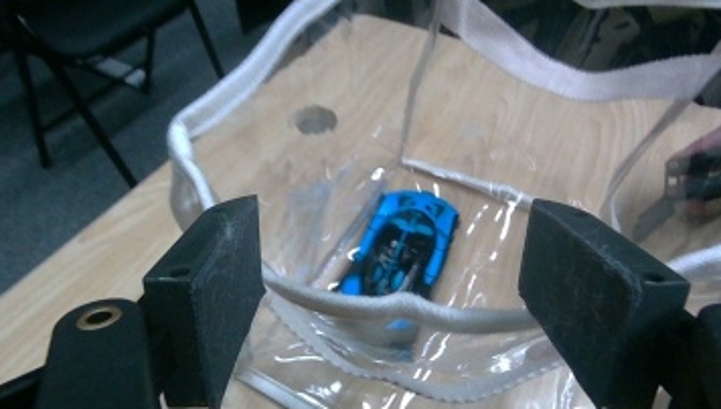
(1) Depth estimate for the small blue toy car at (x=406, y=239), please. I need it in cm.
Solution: 35.3 cm
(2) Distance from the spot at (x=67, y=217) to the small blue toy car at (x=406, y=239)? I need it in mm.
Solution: 1173 mm
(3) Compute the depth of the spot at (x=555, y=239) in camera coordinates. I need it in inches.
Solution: 3.6 in
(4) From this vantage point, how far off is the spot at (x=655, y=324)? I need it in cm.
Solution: 7.0 cm
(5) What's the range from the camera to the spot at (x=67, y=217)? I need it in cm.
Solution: 117.7 cm
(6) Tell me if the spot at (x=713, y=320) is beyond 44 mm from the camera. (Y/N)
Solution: Y
